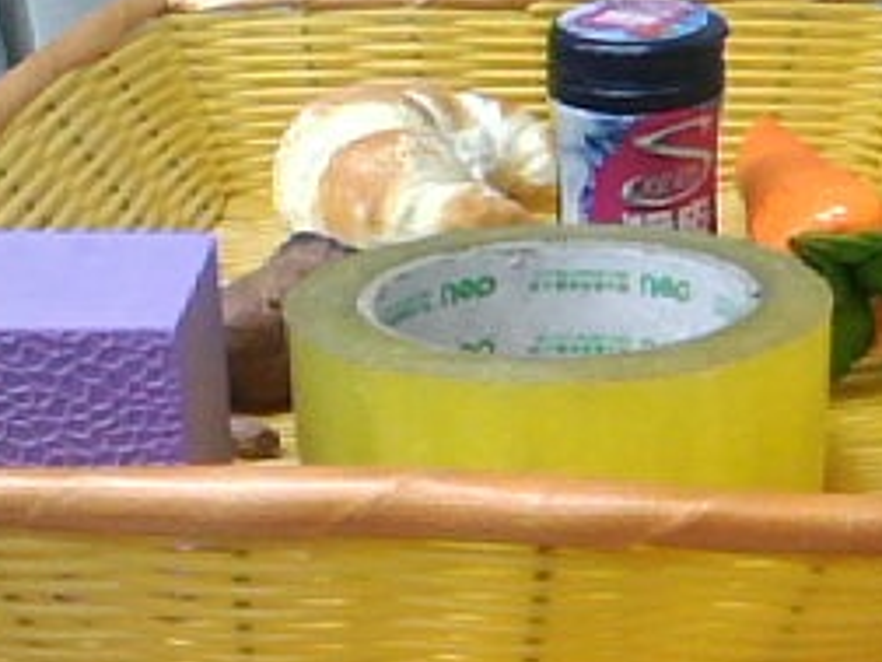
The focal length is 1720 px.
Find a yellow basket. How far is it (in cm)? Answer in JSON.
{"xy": [327, 590], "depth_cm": 26.5}
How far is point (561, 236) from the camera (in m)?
0.39
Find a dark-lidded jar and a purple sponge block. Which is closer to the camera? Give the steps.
Dark-lidded jar: pixel (635, 117), depth ≈ 45.3 cm
Purple sponge block: pixel (33, 348), depth ≈ 30.8 cm
Compare the depths: 30.8 < 45.3
Closer to the camera: purple sponge block
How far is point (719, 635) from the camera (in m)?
0.28
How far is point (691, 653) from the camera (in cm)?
28.2
